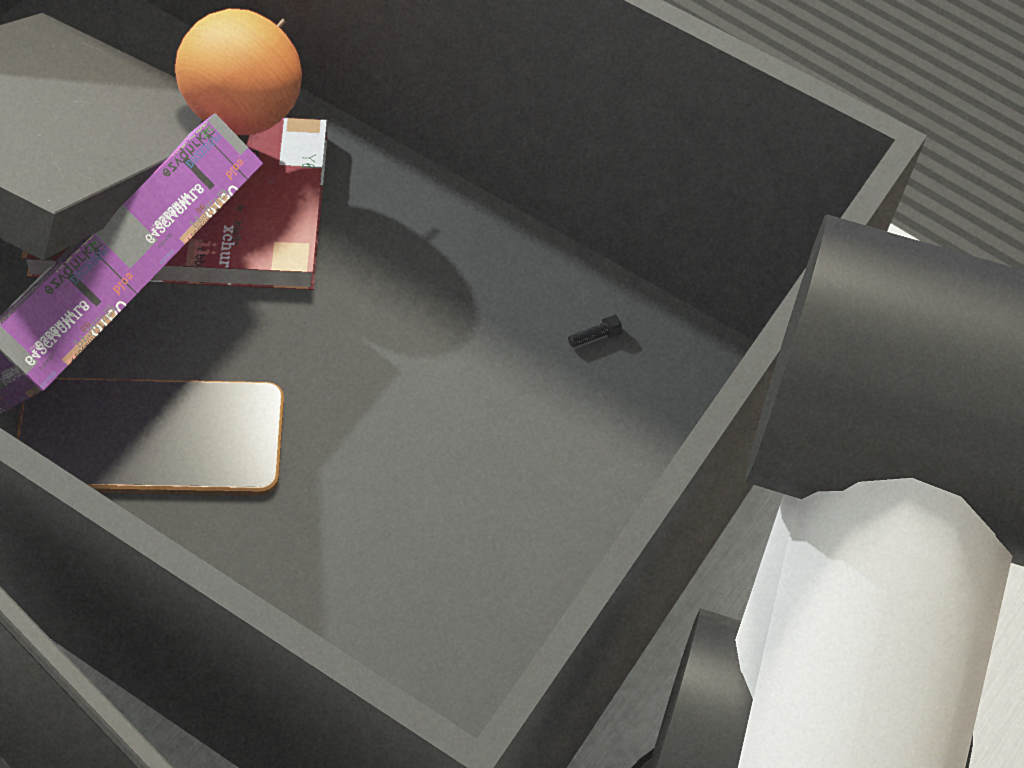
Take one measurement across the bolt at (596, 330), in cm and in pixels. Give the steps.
True size ~ 3.3 cm
Edges: (568, 340), (620, 323)
Size in the image = sqrt((620 - 568)**2 + (340 - 323)**2) = 55 px
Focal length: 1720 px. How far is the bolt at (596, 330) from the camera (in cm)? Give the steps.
Distance = focal length * true size / size in the image = 1720 * 3.3 / 55 = 103.2 cm
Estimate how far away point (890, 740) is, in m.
0.625
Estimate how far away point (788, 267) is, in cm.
98.0
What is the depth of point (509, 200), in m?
1.091
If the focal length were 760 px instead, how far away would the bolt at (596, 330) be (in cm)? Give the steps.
Distance = focal length * true size / size in the image = 760 * 3.3 / 55 = 45.6 cm
